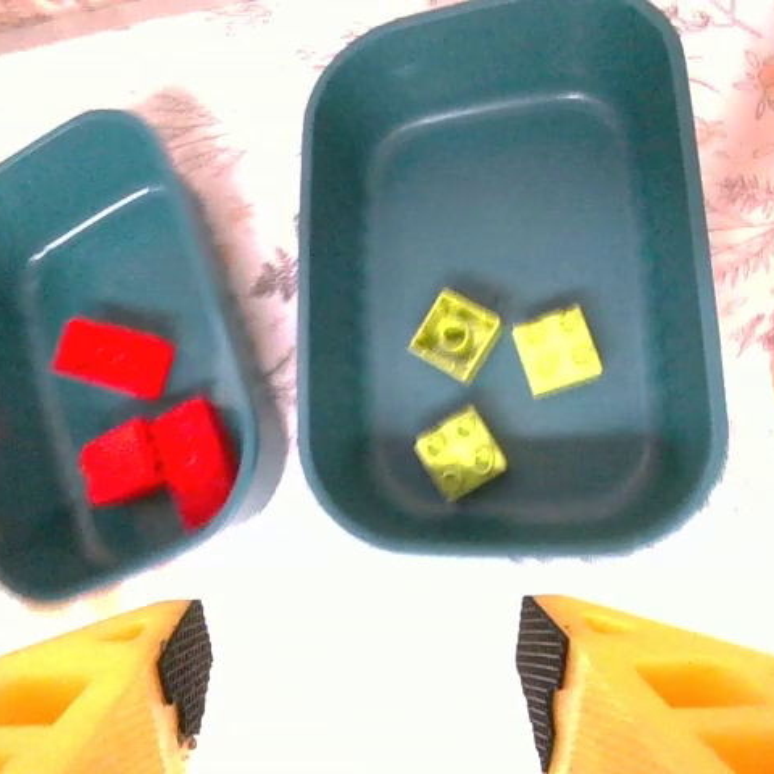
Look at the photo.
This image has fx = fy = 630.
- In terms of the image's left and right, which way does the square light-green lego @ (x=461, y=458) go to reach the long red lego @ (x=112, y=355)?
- left
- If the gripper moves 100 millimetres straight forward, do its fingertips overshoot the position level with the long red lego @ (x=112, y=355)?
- no
